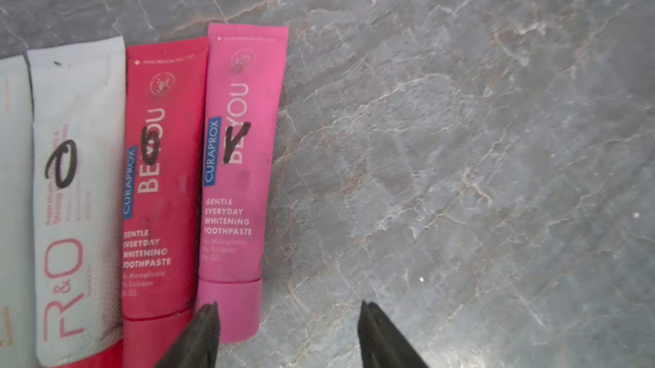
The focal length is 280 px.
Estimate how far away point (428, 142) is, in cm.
16.1
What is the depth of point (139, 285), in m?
0.12
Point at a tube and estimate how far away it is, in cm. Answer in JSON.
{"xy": [248, 50], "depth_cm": 15.2}
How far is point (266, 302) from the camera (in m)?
0.14
